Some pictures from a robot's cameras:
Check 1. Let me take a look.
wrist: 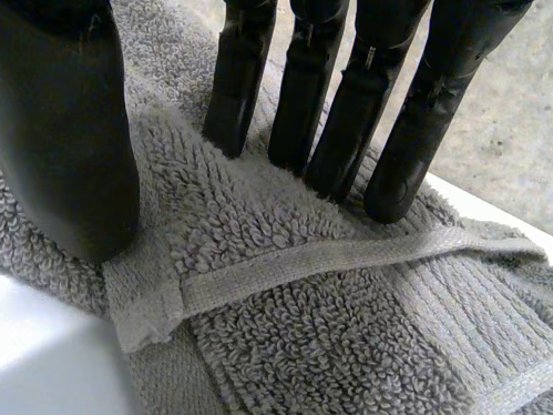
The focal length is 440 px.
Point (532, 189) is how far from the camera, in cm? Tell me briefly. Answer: It's roughly 60.7 centimeters from the lens.
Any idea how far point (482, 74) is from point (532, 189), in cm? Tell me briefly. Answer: That's roughly 16.8 centimeters.
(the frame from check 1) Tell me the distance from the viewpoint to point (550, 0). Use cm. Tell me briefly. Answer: Roughly 57.0 centimeters from the viewpoint.
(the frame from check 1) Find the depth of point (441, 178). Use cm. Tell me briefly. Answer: 65.4 centimeters or so.
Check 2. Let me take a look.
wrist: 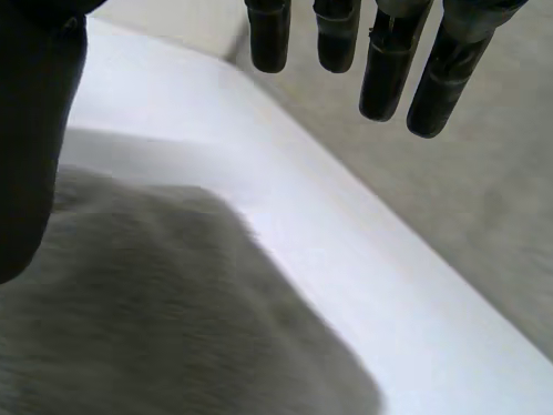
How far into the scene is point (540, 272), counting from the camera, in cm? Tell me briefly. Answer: It's roughly 60.2 centimeters from the lens.
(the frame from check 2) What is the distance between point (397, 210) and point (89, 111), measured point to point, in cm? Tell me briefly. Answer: They're about 49.3 centimeters apart.
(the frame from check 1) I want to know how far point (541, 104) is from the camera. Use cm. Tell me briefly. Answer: It's about 58.9 centimeters away.
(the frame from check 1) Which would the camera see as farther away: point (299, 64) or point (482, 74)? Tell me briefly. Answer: Point (482, 74), it's more distant.
